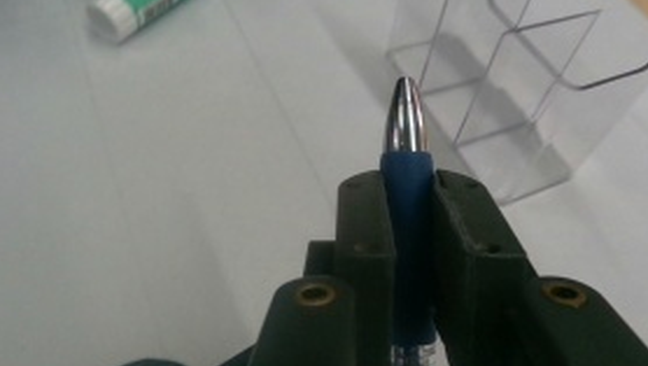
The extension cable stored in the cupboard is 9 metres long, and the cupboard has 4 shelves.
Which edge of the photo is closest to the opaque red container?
The container is transparent, not red.
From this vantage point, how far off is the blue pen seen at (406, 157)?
Around 10 cm
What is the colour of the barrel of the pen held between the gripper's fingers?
Dark blue
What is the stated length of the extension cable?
The extension cable is stated to be 9 metres long.
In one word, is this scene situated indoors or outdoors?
Indoors
